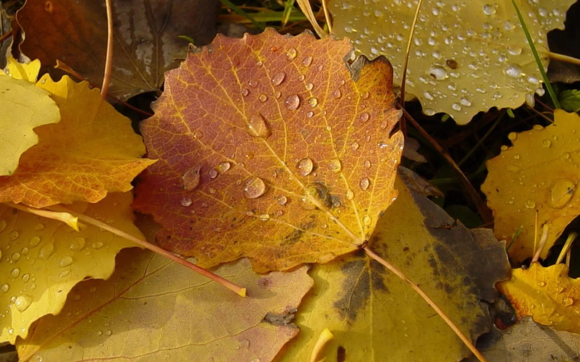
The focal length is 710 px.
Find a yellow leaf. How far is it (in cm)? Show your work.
Pixel: (170, 316)
Endpoints: (19, 341), (297, 304)
Size in pixels = √((297 - 19)² + (341 - 304)²) = 280 px
Physical size ≈ 5.4 cm
Distance from the camera = focal length · physical size / size in pixels = 710 · 5.4 / 280 = 13.7 cm
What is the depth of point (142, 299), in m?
0.139
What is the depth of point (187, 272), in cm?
14.0
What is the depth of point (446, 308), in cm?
13.8
